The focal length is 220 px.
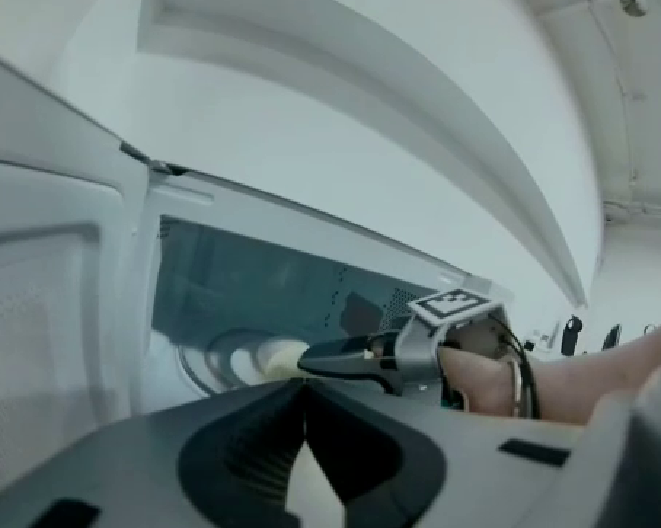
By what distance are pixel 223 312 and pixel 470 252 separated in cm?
85.5

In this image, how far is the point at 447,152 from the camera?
64.9cm

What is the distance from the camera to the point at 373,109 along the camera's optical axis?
52.2cm

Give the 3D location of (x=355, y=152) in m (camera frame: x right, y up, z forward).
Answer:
(0.067, 0.283, 0.525)

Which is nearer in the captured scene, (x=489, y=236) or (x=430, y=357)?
(x=430, y=357)

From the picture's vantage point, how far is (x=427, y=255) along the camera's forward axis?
0.722 feet

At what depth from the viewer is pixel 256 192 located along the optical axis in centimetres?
14.1

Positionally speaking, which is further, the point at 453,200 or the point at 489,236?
the point at 489,236

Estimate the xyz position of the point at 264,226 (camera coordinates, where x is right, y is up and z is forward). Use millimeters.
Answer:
(-46, 27, 149)

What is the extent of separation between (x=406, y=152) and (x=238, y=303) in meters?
0.59

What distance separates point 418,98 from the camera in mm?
528

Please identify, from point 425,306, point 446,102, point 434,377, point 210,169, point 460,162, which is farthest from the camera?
point 460,162

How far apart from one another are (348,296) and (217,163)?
0.38m

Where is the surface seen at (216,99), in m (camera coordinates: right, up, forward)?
(-0.236, 0.358, 0.372)

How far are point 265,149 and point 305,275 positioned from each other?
291 millimetres

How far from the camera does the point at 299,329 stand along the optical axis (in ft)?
1.44

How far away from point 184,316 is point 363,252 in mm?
302

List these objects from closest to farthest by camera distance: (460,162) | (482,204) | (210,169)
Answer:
1. (210,169)
2. (460,162)
3. (482,204)

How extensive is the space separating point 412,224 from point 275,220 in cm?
56.8

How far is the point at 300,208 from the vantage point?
0.16 m

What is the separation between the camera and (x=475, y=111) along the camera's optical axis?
489 millimetres

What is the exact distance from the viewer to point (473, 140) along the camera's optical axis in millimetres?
617

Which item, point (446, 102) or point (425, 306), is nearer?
point (425, 306)
